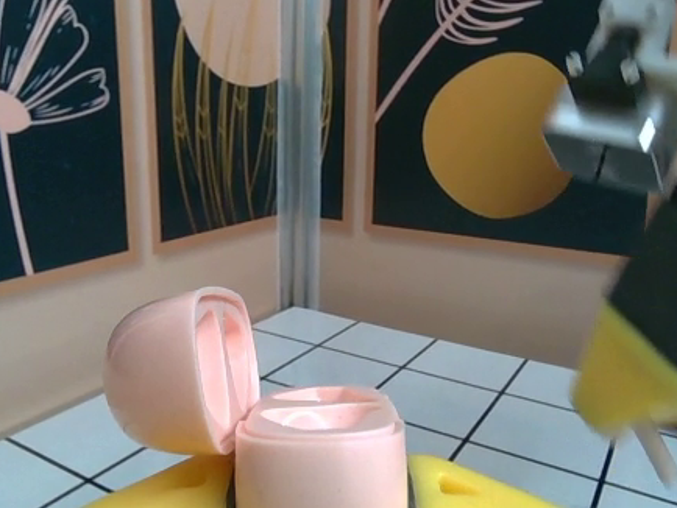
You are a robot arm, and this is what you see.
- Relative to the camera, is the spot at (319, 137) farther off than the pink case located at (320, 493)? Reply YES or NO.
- YES.
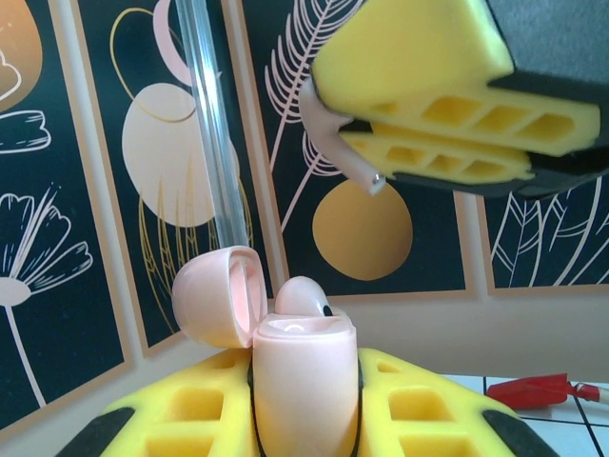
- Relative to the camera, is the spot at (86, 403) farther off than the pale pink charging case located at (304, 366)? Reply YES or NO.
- YES.
